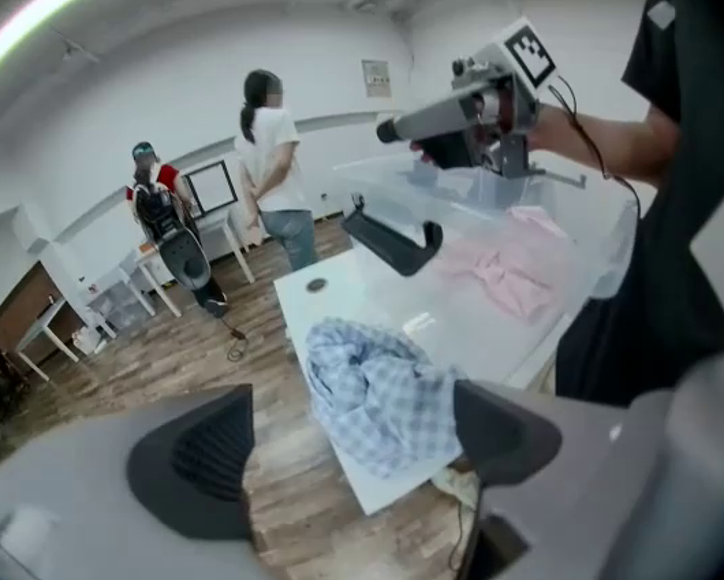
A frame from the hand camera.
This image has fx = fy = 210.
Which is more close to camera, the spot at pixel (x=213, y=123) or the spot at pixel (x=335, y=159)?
the spot at pixel (x=213, y=123)
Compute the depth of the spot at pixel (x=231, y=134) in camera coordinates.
about 1.76 metres
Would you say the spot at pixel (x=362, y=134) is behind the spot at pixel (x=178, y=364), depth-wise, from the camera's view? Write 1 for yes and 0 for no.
1
